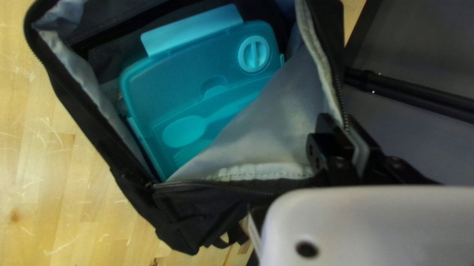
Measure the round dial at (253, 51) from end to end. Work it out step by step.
Actual span ≈ 4.2 cm
Endpoints: (253, 35), (253, 72)
Apparent span = 72 − 35 = 37 px
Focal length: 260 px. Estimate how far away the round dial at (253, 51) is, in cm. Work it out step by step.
Depth = focal length × actual span / apparent span = 260 × 4.2 / 37 = 29.5 cm
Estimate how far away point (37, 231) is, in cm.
38.4
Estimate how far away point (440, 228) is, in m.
0.067
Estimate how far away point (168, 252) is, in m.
0.513
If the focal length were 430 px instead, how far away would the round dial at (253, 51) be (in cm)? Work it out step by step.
Depth = focal length × actual span / apparent span = 430 × 4.2 / 37 = 48.8 cm
